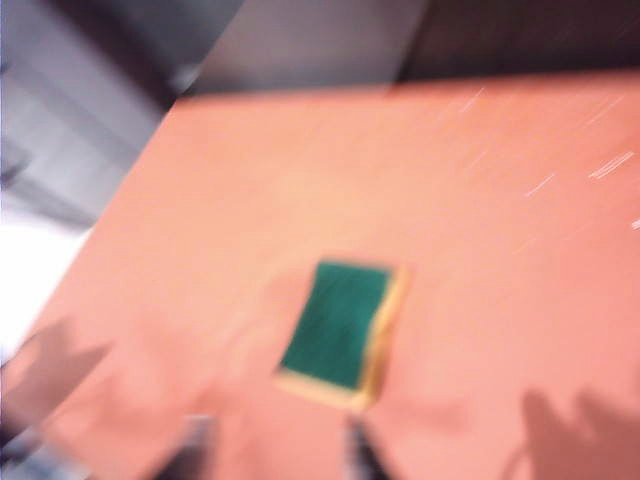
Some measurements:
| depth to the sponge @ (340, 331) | 332 millimetres |
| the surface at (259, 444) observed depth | 344 millimetres |
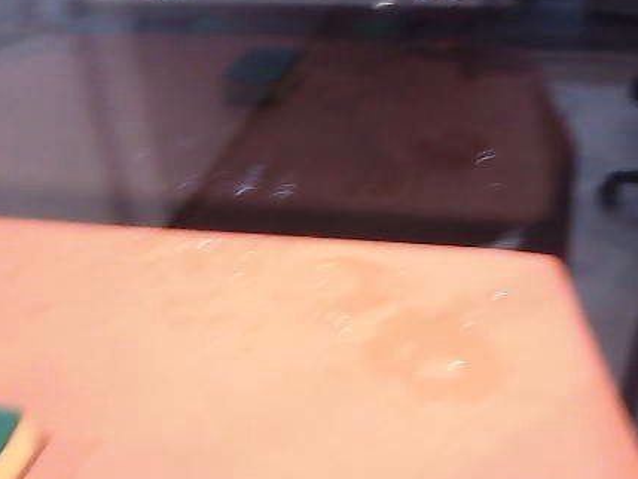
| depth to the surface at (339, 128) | 696 millimetres |
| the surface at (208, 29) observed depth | 1042 millimetres |
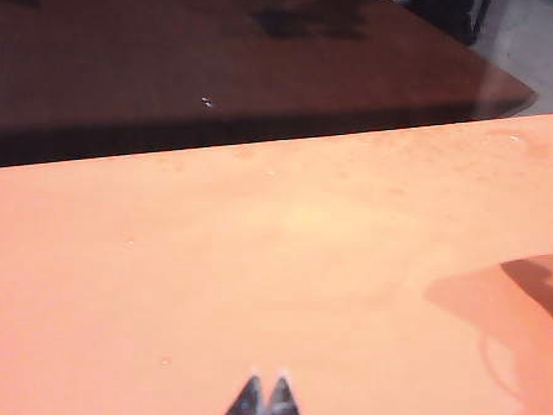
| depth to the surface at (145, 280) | 373 millimetres |
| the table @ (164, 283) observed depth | 372 millimetres |
